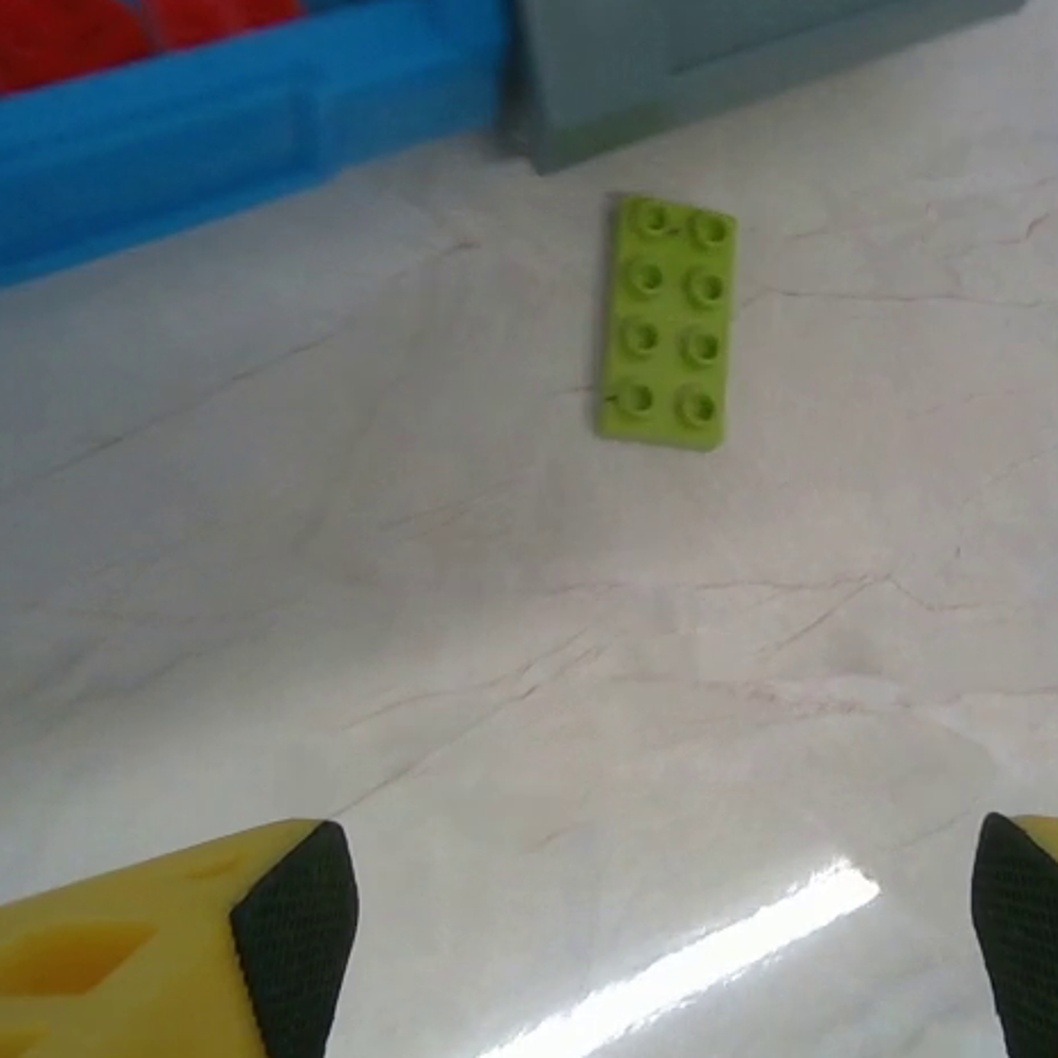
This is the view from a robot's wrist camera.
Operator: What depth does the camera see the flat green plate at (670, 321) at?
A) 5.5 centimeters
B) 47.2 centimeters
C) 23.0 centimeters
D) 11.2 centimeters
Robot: C
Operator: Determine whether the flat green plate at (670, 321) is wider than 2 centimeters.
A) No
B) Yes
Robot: B
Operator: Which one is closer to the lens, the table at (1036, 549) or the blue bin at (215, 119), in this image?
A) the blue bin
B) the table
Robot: A
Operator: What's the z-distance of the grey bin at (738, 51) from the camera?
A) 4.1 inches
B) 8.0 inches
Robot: B
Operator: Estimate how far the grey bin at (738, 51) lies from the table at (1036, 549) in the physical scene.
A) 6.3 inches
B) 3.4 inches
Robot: A
